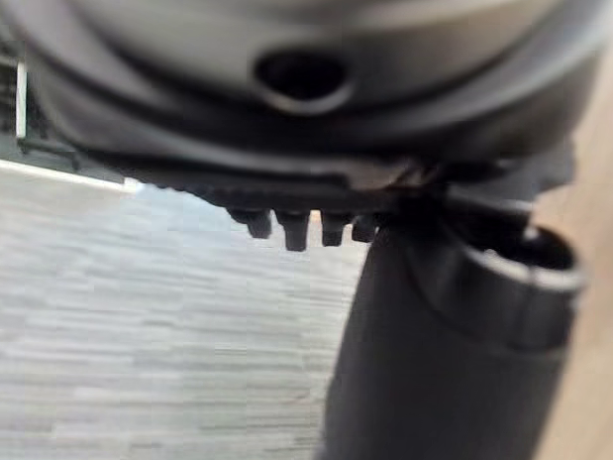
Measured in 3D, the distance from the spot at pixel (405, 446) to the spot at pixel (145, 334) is 110.6 centimeters.
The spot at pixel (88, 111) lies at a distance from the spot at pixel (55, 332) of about 114.7 centimeters.
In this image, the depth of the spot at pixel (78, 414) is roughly 69.4 centimeters.
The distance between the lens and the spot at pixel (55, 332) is 88.5 centimeters.
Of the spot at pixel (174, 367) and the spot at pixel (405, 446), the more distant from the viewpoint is the spot at pixel (174, 367).
